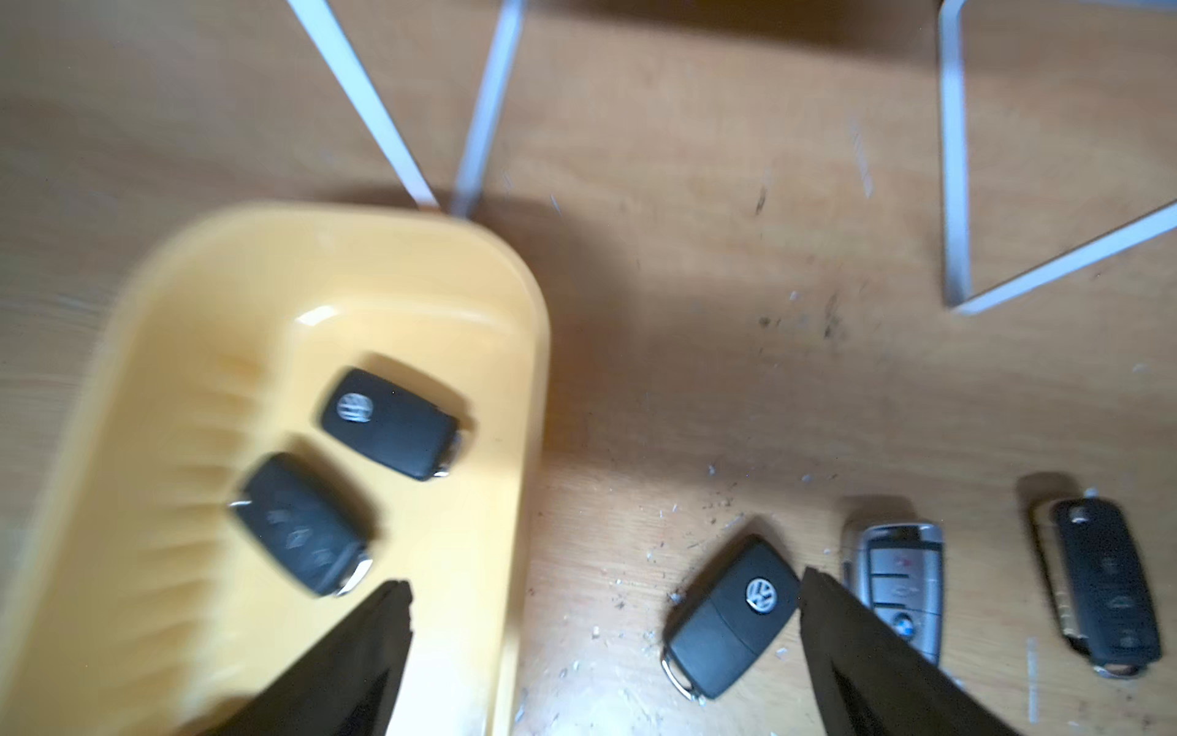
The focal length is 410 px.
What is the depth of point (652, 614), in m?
0.192
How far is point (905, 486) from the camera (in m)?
0.205
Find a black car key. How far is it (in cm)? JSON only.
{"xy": [725, 627], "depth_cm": 17.6}
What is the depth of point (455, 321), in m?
0.227
